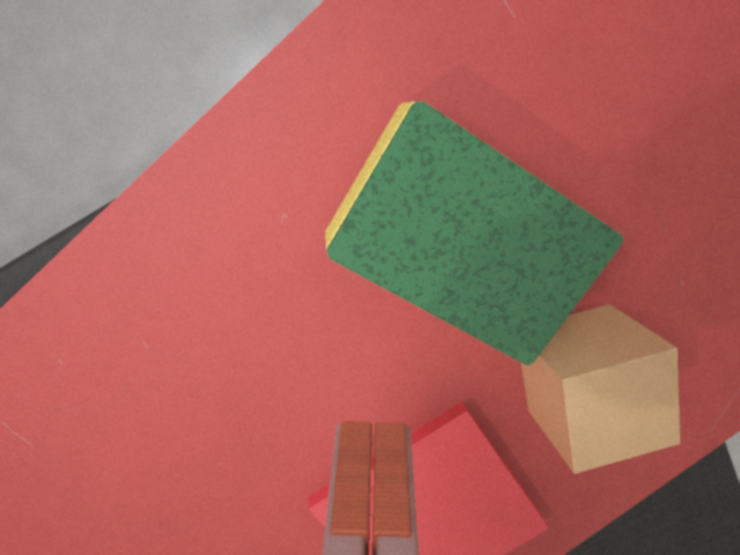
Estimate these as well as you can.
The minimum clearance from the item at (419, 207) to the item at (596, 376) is 4 millimeters.
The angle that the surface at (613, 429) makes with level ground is 0 degrees.
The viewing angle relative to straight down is 20 degrees.
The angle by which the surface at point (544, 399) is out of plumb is 0 degrees.
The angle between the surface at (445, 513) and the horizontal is 0 degrees.
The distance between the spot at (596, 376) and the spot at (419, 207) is 96 millimeters.
